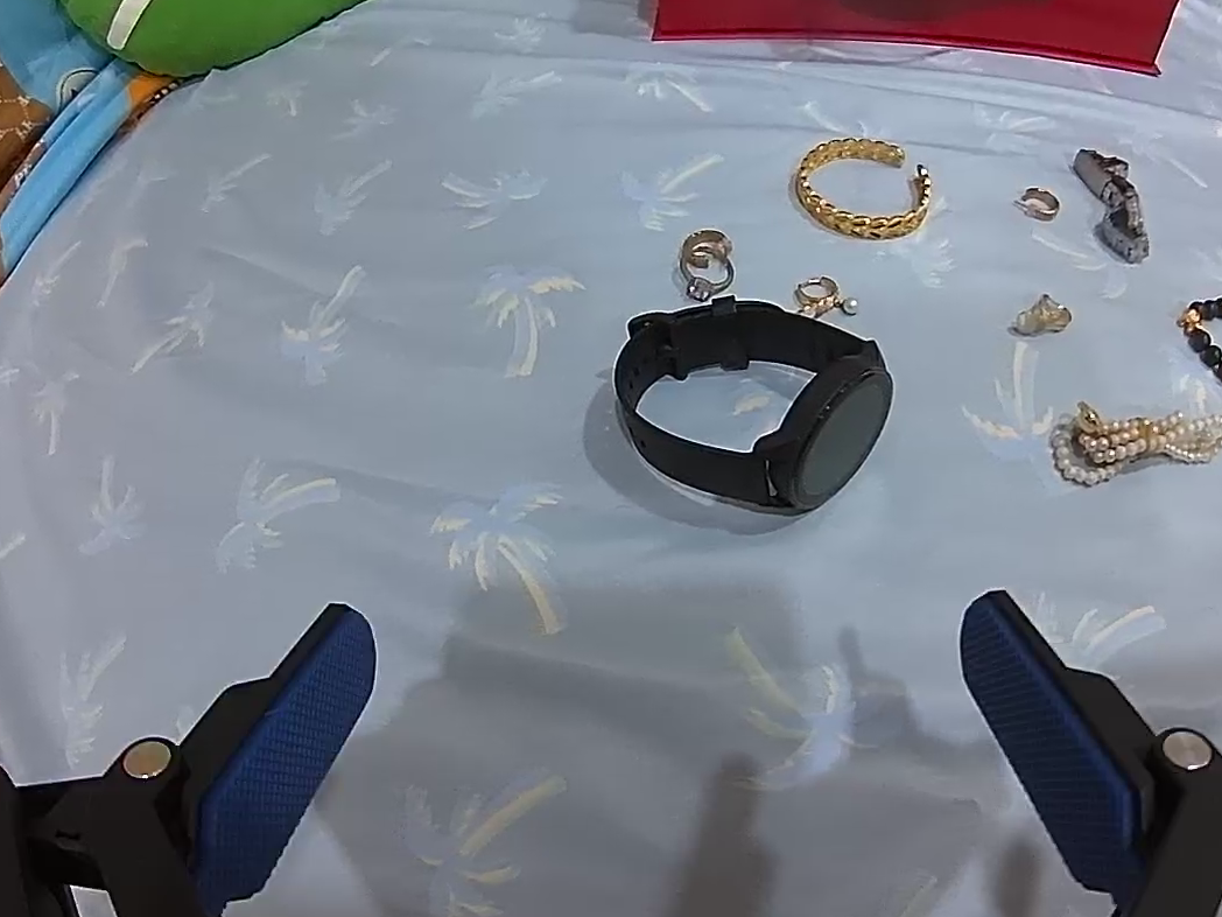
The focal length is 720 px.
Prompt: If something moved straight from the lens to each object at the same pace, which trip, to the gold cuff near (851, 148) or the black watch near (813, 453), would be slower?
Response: the gold cuff

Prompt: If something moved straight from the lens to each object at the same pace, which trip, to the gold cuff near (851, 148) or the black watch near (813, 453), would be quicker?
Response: the black watch

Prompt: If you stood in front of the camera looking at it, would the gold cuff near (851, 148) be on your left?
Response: yes

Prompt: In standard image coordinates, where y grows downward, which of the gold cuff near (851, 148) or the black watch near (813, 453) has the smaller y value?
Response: the gold cuff

